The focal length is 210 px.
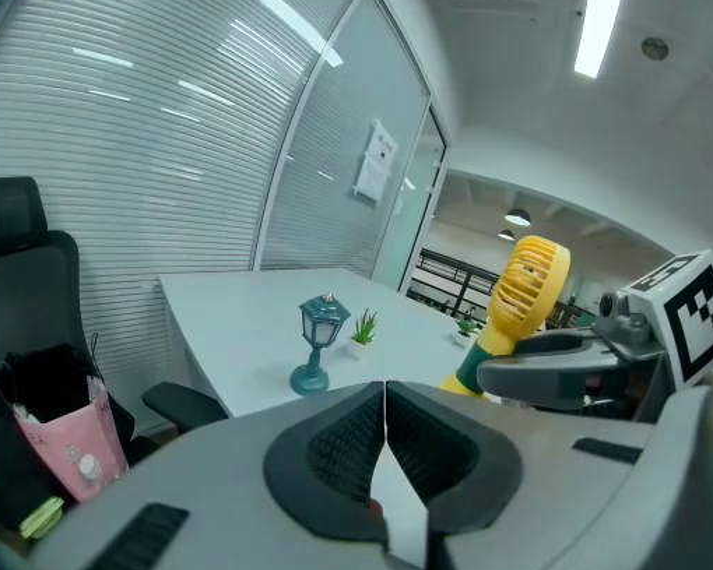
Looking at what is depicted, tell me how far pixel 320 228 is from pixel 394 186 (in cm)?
82.5

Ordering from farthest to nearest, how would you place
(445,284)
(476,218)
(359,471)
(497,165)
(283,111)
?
(476,218), (445,284), (497,165), (283,111), (359,471)

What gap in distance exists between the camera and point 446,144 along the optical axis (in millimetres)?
2168

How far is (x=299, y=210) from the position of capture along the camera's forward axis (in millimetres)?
986

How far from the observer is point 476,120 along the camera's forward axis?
2112 mm

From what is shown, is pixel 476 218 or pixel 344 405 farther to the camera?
pixel 476 218

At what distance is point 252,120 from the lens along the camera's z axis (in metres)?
0.626

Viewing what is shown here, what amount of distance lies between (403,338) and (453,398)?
0.615m

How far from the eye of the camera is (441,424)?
0.062m

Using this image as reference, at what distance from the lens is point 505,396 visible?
0.349 ft

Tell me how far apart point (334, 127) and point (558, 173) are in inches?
104.09

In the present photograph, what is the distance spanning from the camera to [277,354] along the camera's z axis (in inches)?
17.40

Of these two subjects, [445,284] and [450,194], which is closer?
[445,284]

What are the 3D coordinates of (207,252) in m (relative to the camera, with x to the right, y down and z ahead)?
(-0.554, -0.119, 0.710)

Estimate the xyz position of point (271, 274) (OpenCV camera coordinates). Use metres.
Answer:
(-0.370, -0.045, 0.905)

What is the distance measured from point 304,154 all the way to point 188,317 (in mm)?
803

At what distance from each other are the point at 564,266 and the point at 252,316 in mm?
623

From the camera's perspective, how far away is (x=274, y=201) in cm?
86.1

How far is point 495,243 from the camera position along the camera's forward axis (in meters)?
3.504

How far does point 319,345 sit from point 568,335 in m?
0.328

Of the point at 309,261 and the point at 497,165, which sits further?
the point at 497,165

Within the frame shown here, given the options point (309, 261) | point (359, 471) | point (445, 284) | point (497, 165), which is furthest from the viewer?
point (445, 284)

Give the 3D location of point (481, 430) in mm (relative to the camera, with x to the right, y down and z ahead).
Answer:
(38, 46, 51)
